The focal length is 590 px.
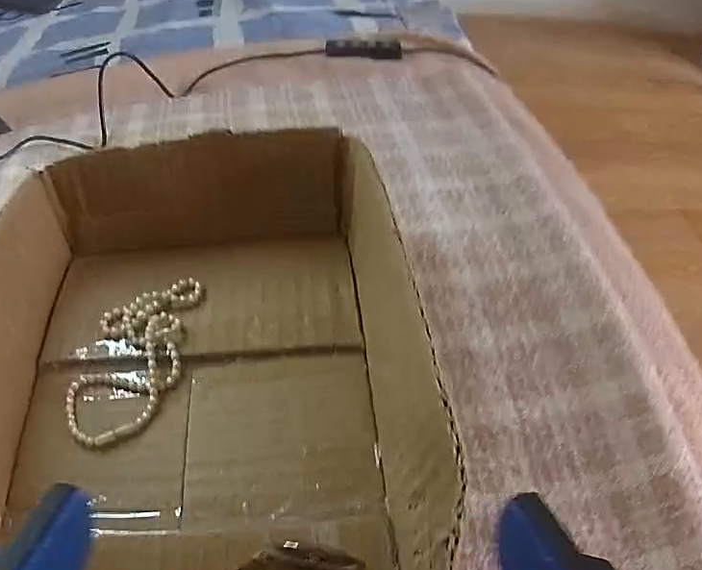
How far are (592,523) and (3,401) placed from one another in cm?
24.6

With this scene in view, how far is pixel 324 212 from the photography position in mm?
309

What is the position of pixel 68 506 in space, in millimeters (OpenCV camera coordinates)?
(-49, 39, 91)

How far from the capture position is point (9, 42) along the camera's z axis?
69.1 cm

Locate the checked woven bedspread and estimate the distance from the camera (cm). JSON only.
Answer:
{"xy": [534, 257], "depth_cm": 30.2}

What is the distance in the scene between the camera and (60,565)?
0.083 metres

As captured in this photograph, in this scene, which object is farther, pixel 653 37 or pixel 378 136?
pixel 653 37

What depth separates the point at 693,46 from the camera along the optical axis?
5.215ft

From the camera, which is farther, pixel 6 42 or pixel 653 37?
pixel 653 37

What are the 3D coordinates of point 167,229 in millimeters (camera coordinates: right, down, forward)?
(-97, -31, 305)

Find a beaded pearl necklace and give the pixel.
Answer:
(170, 366)

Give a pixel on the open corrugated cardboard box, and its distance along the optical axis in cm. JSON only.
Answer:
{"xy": [404, 334], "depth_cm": 21.0}

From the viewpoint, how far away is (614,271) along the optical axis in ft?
1.031

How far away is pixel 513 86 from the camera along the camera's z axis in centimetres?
124.6

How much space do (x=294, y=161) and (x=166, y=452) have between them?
0.154m

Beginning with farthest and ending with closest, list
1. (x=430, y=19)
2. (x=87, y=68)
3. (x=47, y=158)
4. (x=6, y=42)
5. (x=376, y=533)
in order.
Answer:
(x=6, y=42) > (x=430, y=19) > (x=87, y=68) > (x=47, y=158) > (x=376, y=533)

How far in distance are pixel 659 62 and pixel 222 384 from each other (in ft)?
5.469

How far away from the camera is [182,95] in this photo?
46.6cm

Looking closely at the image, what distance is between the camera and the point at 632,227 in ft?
2.900

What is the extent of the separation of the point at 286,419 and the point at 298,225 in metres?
0.115
